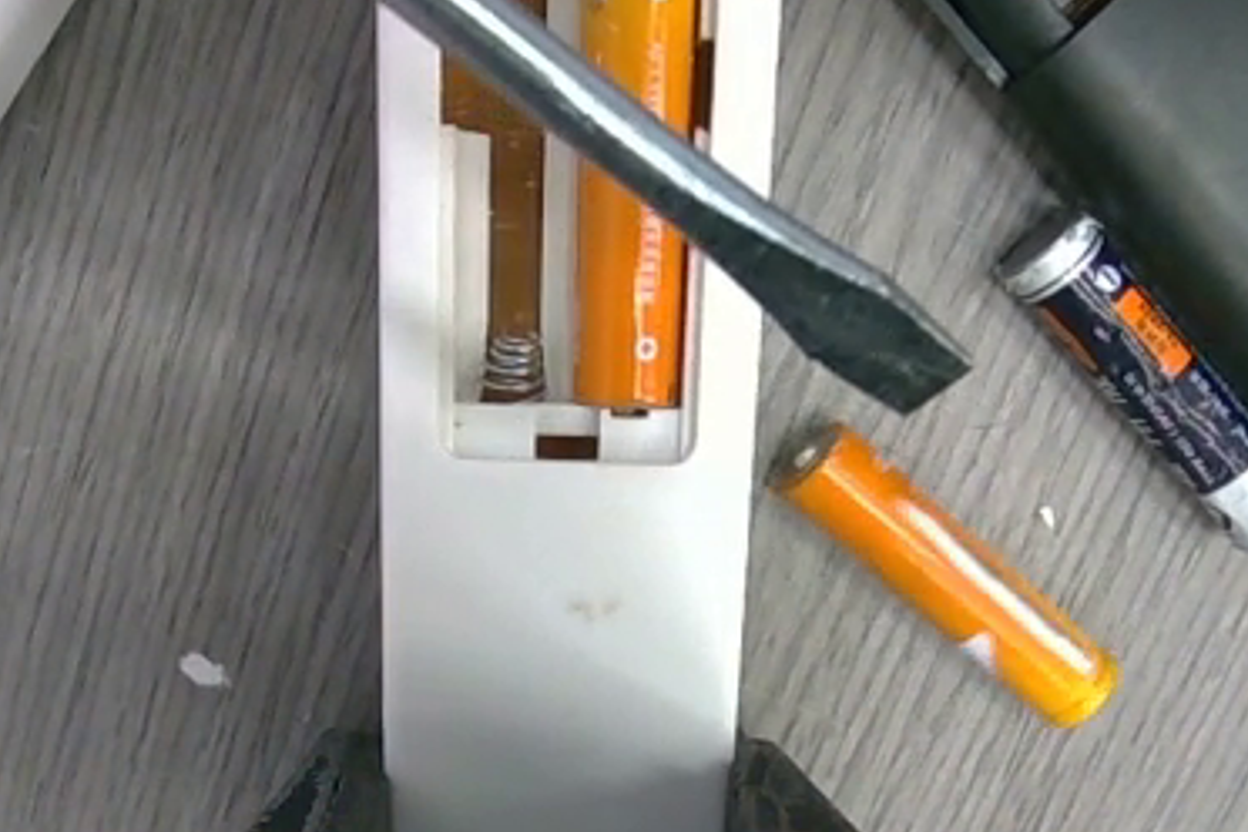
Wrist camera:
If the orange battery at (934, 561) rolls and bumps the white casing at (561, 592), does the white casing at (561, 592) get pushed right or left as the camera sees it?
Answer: Left.
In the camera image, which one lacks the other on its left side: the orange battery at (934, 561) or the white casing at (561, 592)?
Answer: The white casing.
